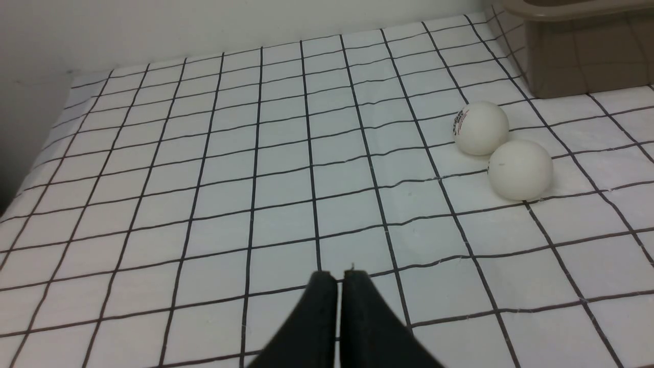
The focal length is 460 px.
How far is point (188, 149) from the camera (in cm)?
43.2
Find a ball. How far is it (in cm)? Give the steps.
Location: (480, 129)
Endpoints: (453, 128), (508, 128)
Span in the image = 508 - 453 = 55 px
True span ≈ 4.0 cm
Depth = focal length × true span / span in the image = 460 × 4.0 / 55 = 33.5 cm
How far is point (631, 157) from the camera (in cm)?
34.4
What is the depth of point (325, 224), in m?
0.34
